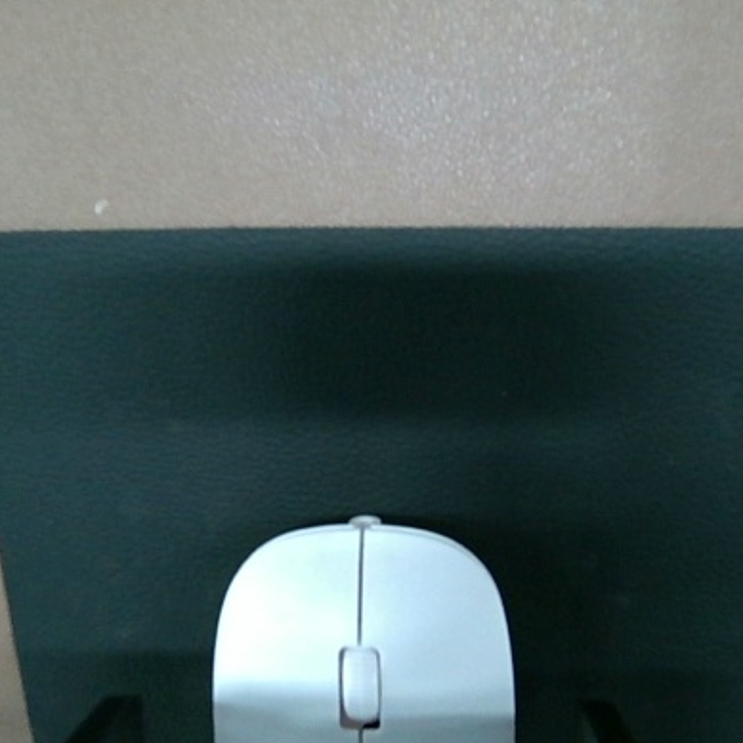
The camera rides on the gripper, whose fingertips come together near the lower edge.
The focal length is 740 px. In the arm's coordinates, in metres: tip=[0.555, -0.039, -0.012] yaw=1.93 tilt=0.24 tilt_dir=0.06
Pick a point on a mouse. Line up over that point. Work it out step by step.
Mouse: pixel (361, 707)
Where the gripper would land: (360, 717)
Offset right in the image ≈ 0.004 m
Offset up in the image ≈ 0.020 m
Image right, in the arm's axes = (cos(yaw), sin(yaw)) = (cos(1.93), sin(1.93)) = (-0.352, 0.936)
Image up, in the arm's axes = (-sin(yaw), cos(yaw)) = (-0.936, -0.352)
Move = offset right × image right + offset up × image up = 0.004 × (-0.352, 0.936) + 0.020 × (-0.936, -0.352) = (-0.020, -0.003) m
New position = tip + move = (0.555, -0.039) + (-0.020, -0.003) = (0.535, -0.042) m
Distance to move = √((-0.020)² + (-0.003)²) = 0.02022 m
Lined up before the move (within 0.02 m)? 0.02022 ≥ 0.02, so no
